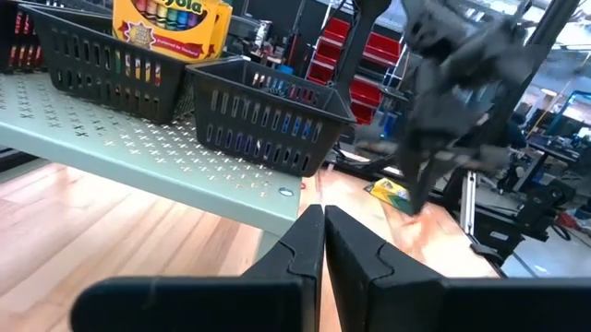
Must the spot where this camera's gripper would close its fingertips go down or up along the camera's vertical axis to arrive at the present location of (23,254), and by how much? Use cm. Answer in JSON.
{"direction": "down", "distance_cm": 5.7}

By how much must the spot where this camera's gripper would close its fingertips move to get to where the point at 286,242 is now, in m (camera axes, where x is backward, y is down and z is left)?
(0.034, -0.001, 0.013)

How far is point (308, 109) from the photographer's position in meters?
0.186

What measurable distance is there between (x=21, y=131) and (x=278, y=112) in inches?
5.50

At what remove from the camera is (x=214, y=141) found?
209 millimetres

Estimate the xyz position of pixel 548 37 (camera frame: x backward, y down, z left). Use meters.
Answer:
(-0.571, -0.255, -0.483)

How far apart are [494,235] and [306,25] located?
3451 mm

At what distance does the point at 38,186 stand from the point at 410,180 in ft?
1.471

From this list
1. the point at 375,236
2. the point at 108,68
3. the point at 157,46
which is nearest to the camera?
the point at 375,236

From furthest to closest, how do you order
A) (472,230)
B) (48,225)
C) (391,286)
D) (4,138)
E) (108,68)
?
(472,230) > (48,225) > (108,68) > (4,138) > (391,286)

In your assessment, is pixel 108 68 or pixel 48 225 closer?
pixel 108 68

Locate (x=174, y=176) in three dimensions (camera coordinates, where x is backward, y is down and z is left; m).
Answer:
(-0.169, 0.004, 0.069)

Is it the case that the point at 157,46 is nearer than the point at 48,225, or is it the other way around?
the point at 157,46

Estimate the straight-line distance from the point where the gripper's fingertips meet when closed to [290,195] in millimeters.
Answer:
85

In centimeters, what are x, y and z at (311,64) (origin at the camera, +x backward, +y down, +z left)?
(-370.7, -130.6, -17.1)

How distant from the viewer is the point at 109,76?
203mm

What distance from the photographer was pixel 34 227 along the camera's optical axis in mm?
292

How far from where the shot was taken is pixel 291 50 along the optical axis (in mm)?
3619

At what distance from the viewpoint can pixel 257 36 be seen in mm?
2894

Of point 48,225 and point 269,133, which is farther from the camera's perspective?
point 48,225

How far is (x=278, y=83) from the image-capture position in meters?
0.326

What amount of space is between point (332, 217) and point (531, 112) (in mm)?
4244

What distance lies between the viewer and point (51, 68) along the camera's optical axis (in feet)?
0.670

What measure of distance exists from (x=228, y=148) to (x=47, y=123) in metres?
0.105

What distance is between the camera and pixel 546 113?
130.46 inches

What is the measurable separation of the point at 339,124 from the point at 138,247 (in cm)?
25.3

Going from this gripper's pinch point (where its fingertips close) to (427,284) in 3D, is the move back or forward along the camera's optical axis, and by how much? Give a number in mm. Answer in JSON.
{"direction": "back", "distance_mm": 72}
